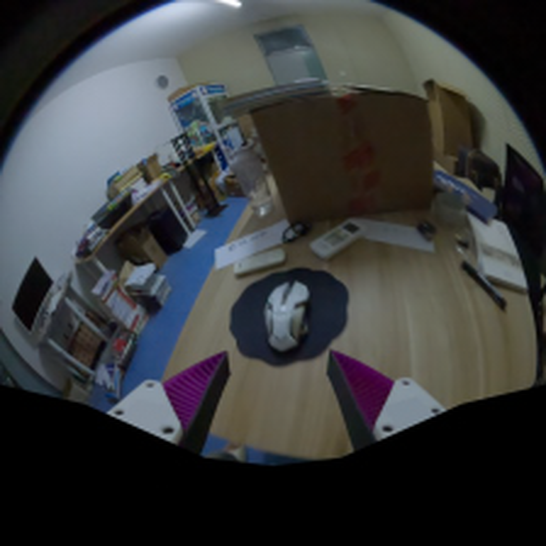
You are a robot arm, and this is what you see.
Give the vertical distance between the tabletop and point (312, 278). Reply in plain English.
Point (312, 278) is 0.0 cm above the tabletop.
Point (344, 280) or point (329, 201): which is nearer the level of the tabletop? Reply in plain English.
The one that's lower is point (344, 280).
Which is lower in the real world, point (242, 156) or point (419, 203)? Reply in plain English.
Of point (242, 156) and point (419, 203), point (419, 203) is lower.
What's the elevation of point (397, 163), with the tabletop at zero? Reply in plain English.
Relative to the tabletop, the height of point (397, 163) is 13.6 cm.
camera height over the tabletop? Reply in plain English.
The lens's height over the tabletop is 30.7 cm.
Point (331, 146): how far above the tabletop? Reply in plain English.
Relative to the tabletop, the height of point (331, 146) is 19.2 cm.
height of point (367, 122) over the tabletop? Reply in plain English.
Measured up from the tabletop, point (367, 122) is at 23.8 cm.
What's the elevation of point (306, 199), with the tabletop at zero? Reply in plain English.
Point (306, 199) is 7.0 cm above the tabletop.
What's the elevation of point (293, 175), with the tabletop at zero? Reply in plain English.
Point (293, 175) is 13.7 cm above the tabletop.
